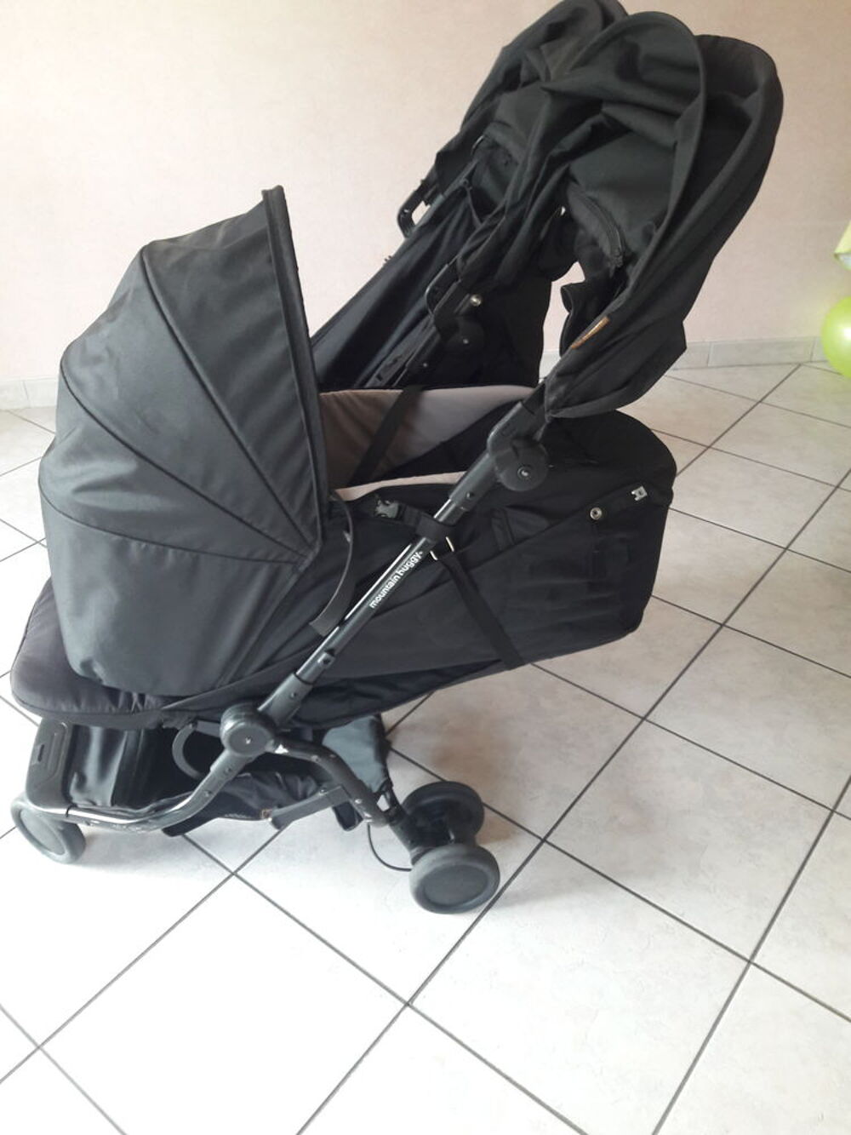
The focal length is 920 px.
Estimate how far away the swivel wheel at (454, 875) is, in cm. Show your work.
Edge pixels: (409, 879), (500, 879)
Actual size ≈ 12.8 cm
Size in pixels = 500 − 409 = 91 px
Distance from the camera = focal length × actual size / size in pixels = 920 × 12.8 / 91 = 129.4 cm
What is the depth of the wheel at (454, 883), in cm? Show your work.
Edge pixels: (409, 879), (500, 879)
Actual size ≈ 12.9 cm
Size in pixels = 500 − 409 = 91 px
Distance from the camera = focal length × actual size / size in pixels = 920 × 12.9 / 91 = 130.4 cm
